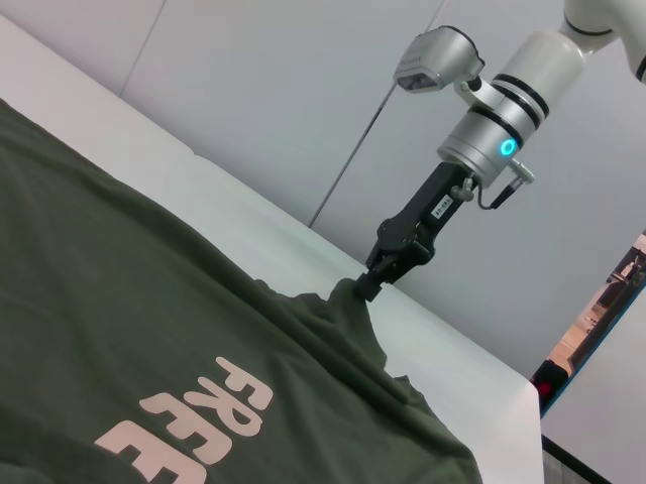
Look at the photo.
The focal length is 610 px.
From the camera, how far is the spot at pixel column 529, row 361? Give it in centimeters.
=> About 84.1 centimeters.
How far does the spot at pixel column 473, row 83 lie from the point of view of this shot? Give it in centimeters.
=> 56.9 centimeters, roughly.
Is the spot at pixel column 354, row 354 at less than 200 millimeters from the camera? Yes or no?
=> no
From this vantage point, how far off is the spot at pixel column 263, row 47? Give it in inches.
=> 35.6 inches.
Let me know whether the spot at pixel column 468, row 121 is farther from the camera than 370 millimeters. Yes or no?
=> yes
